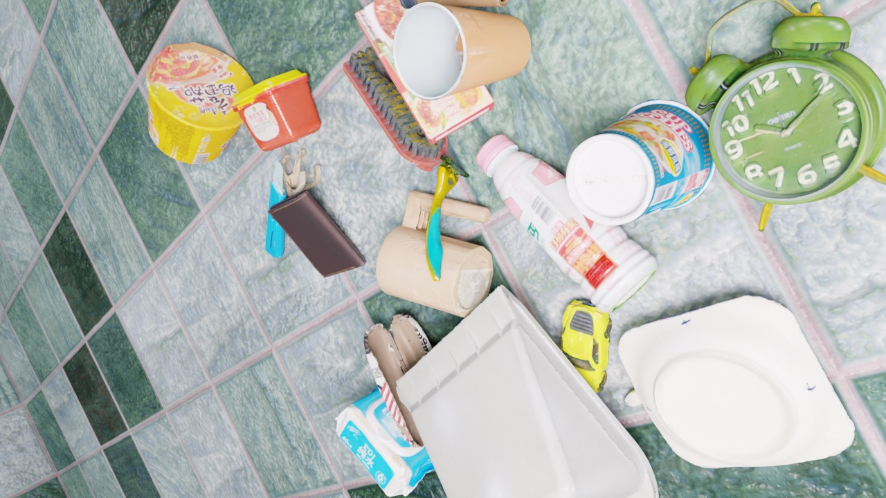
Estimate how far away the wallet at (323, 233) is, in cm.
83.5
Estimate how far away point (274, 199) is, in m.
0.862
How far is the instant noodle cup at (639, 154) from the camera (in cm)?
51.4
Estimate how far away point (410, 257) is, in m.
0.659
